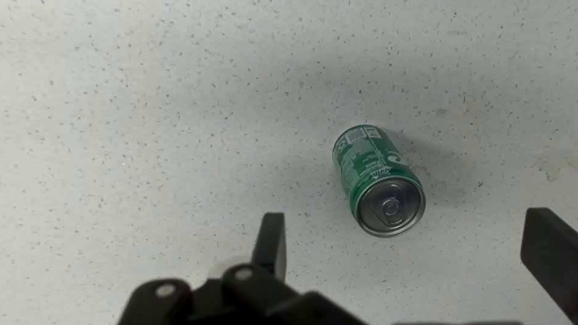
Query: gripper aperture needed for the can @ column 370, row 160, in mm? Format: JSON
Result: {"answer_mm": 51}
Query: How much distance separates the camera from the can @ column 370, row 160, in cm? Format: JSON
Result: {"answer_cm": 33.9}
